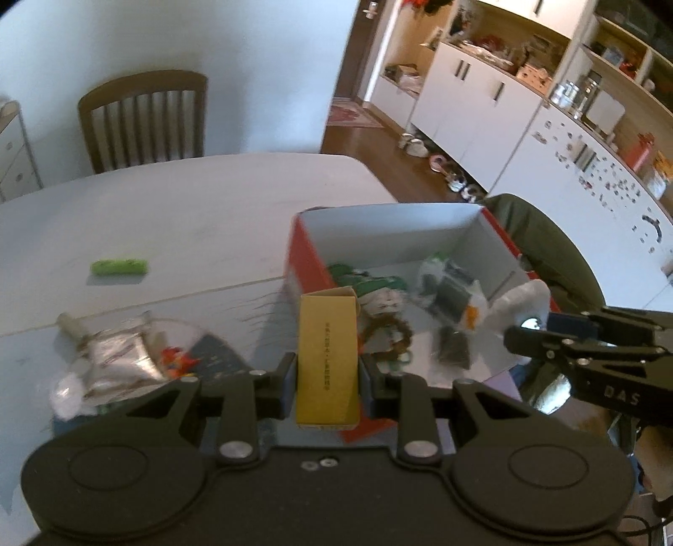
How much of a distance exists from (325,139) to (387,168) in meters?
0.517

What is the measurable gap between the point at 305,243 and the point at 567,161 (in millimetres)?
1794

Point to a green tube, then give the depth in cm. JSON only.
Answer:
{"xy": [120, 267], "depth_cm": 32.1}

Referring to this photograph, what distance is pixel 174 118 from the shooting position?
0.871 metres

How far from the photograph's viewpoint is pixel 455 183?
2070 millimetres

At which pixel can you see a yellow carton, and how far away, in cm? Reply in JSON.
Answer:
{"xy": [327, 357], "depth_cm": 14.9}

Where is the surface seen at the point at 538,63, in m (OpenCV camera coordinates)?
(1.396, -1.510, 1.345)

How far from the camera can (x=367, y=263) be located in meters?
0.412

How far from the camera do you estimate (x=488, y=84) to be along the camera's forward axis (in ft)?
5.095

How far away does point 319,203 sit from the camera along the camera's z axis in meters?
0.486

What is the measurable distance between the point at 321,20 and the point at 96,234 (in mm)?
1081

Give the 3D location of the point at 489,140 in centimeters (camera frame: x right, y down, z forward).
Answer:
(104.7, -97.0, 171.6)

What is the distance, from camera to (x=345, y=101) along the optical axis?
2.742 metres

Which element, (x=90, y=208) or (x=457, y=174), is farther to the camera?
(x=457, y=174)

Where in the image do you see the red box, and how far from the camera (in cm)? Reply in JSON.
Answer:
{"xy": [303, 261], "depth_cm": 29.9}

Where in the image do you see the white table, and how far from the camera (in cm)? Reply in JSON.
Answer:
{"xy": [189, 210], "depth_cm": 41.7}

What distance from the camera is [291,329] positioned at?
346mm

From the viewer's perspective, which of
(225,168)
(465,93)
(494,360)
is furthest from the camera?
(465,93)

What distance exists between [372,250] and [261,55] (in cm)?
99.5

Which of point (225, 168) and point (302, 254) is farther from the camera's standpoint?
point (225, 168)

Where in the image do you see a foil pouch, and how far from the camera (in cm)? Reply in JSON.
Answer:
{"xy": [122, 357], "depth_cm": 23.9}

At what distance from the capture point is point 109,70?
0.663 meters
